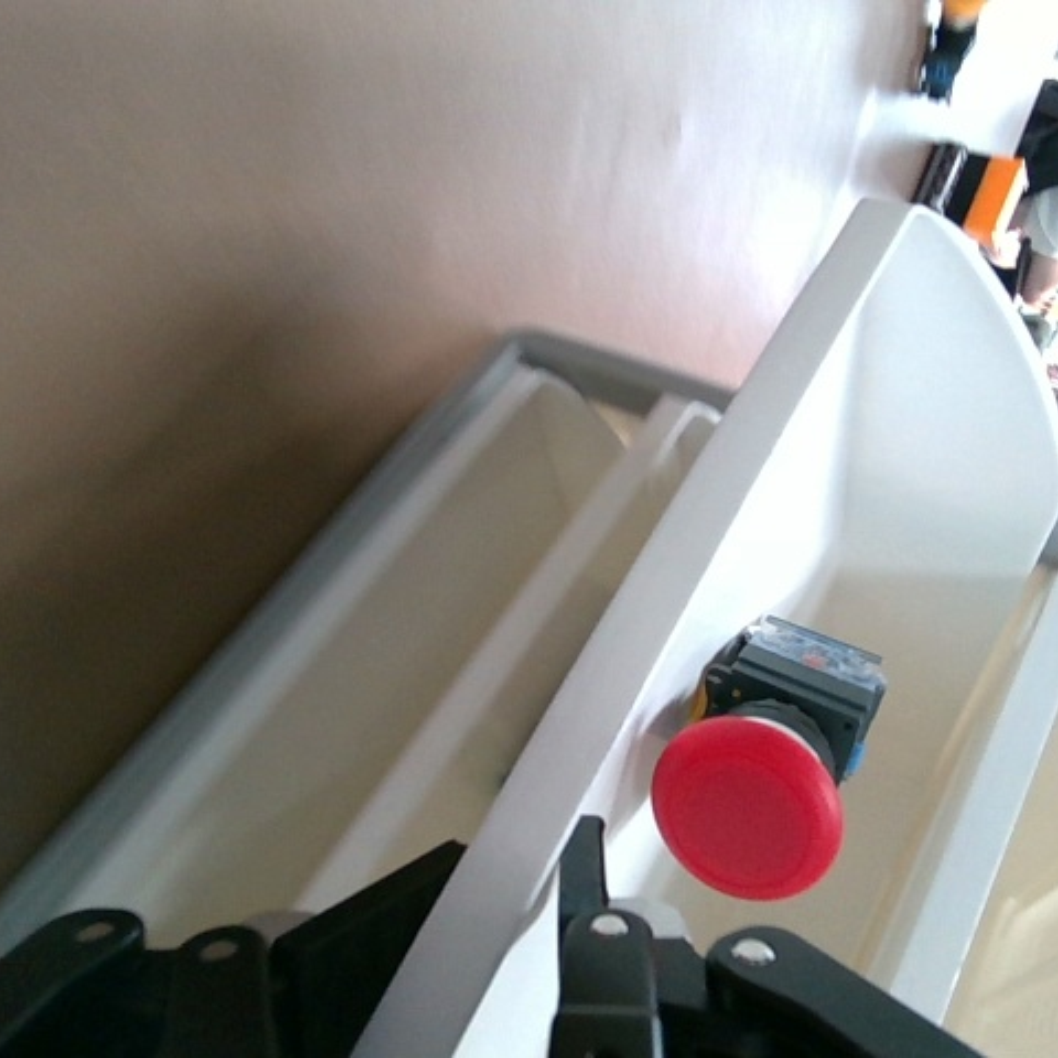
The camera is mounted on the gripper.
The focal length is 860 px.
<question>how wide is the red button @ x=748, y=810, more than 90 mm? Write 1 for yes and 0 for no.</question>
<answer>0</answer>
<question>From the camera, how far is the red button @ x=748, y=810 in millimeters?</question>
<answer>172 mm</answer>
